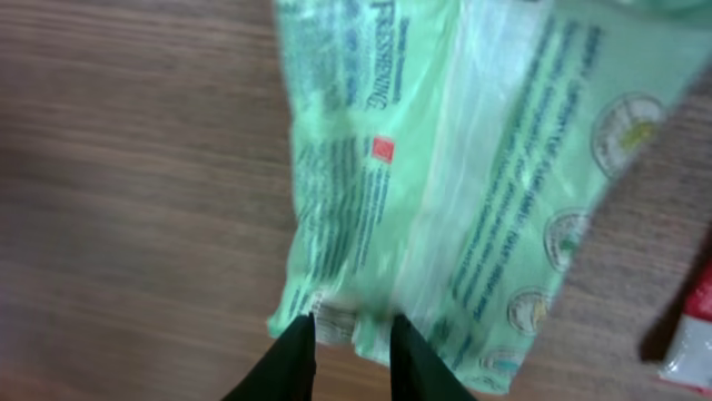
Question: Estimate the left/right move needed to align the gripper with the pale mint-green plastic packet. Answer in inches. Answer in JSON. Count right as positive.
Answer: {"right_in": 1.2}

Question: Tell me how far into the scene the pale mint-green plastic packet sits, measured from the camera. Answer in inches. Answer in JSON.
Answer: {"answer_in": 3.4}

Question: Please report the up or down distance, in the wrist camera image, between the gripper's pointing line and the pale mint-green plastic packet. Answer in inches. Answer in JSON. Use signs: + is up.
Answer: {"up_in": 2.2}

